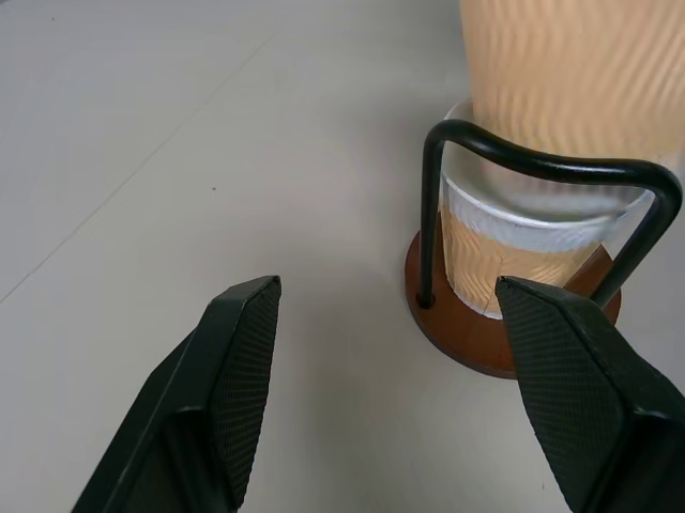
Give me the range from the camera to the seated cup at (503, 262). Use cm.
17.3cm.

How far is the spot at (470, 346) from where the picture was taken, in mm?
214mm.

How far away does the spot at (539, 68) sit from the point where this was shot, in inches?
4.4in.

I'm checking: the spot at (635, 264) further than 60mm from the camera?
Yep.

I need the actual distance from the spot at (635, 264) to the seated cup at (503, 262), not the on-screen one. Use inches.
1.8in.

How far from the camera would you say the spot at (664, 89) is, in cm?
10.8cm.

